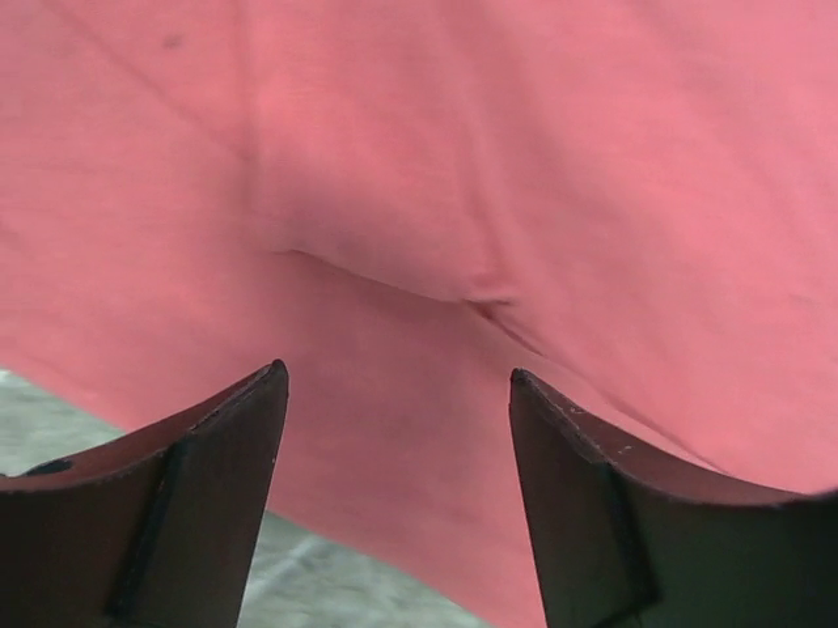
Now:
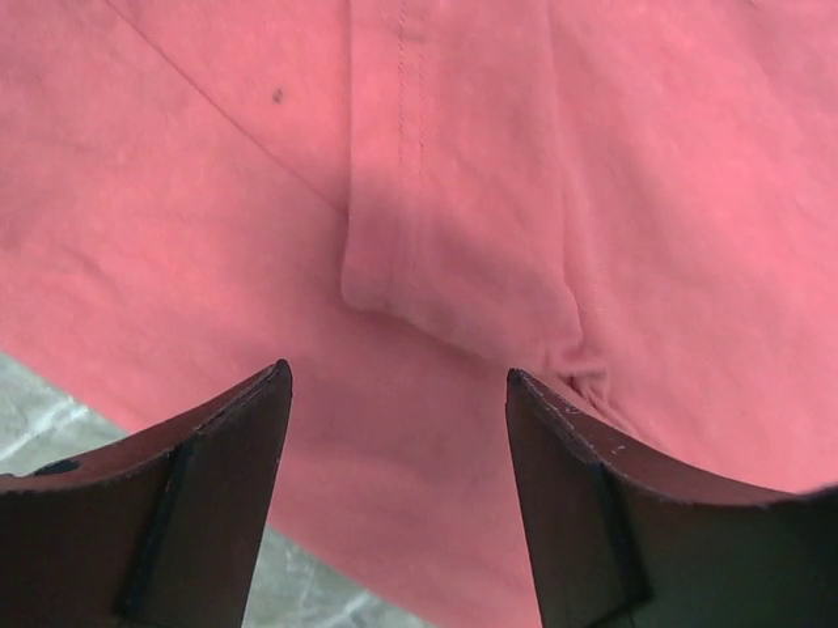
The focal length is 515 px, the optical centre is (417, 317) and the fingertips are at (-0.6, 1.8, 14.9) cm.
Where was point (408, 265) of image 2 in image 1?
[320, 208]
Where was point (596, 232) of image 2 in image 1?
[497, 167]
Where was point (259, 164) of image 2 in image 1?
[159, 112]
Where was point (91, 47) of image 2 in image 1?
out of view
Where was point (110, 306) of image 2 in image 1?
[19, 264]
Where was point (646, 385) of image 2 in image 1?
[555, 310]
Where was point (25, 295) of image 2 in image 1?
out of view
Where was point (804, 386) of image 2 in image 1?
[698, 304]
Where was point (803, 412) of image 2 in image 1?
[698, 328]
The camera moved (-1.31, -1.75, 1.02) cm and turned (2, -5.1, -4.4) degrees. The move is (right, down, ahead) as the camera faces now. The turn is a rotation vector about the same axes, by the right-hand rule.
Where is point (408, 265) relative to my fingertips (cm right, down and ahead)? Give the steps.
Match in image 1: (320, 208)
Lens distortion: small
Without the rotation = (320, 208) rotated by (-2, 5.1, 4.4) degrees = (375, 223)
Shift in y = 223 - 265 = -42 px
Pixels from centre = 223 - 317 = -94 px
Depth = (focal length * move down - pixels from centre * move ahead) / shift = (515 * (-1.75) - (-94) * 1.02) / (-42) = (-901.25 - (-95.88)) / (-42) = -805.37 / (-42) = 19.2 cm
Right of the camera = (x - centre x) * depth / focal length = (408 - 417) * 19.2 / 515 = -0.3 cm
Down from the camera = (y - centre y) * depth / focal length = (265 - 317) * 19.2 / 515 = -1.9 cm
Offset = (right, down, depth) - fingertips = (-0.3, -1.9, 19.2) - (-0.6, 1.8, 14.9) = (0.3, -3.7, 4.3) cm
Between the fingers? no
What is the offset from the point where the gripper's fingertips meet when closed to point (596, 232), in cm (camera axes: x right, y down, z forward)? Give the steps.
Match in image 1: (497, 167)
Lens distortion: small
Without the rotation = (497, 167) rotated by (-2, 5.1, 4.4) degrees = (555, 192)
Shift in x = 555 - 596 = -41 px
Pixels from centre = 555 - 417 = 138 px
Depth = (focal length * move right - pixels from centre * move ahead) / shift = (515 * (-1.31) - 138 * 1.02) / (-41) = (-674.65 - 140.76) / (-41) = -815.41 / (-41) = 19.9 cm
Right of the camera = (x - centre x) * depth / focal length = (596 - 417) * 19.9 / 515 = 6.9 cm
Down from the camera = (y - centre y) * depth / focal length = (232 - 317) * 19.9 / 515 = -3.3 cm
Offset = (right, down, depth) - fingertips = (6.9, -3.3, 19.9) - (-0.6, 1.8, 14.9) = (7.5, -5.1, 5.0) cm
Between the fingers? no
